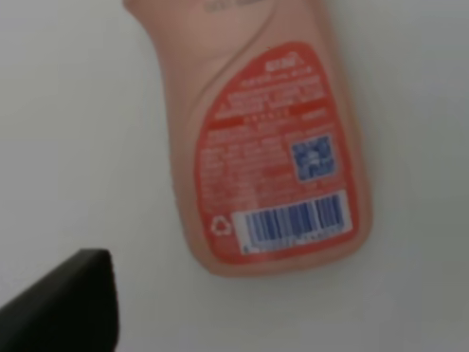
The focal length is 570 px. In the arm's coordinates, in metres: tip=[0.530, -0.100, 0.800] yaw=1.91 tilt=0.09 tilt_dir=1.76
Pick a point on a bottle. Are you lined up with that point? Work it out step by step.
Bottle: at (258, 115)
Spot straight below the gripper: (303, 189)
Gap right in the image ≈ -0.012 m
Gap up in the image ≈ 0.020 m
Image right, in the arm's axes = (cos(yaw), sin(yaw)) = (cos(1.91), sin(1.91)) = (-0.333, 0.943)
Image up, in the arm's axes = (-sin(yaw), cos(yaw)) = (-0.943, -0.333)
Move = gap right × image right + gap up × image up = -0.012 × (-0.333, 0.943) + 0.020 × (-0.943, -0.333) = (-0.015, -0.018) m
Goal = tip + move = (0.530, -0.100) + (-0.015, -0.018) = (0.515, -0.118) m
Length of the move = √((-0.015)² + (-0.018)²) = 0.023 m
Lined up (within 0.02 m)? 0.023 ≥ 0.02, so no
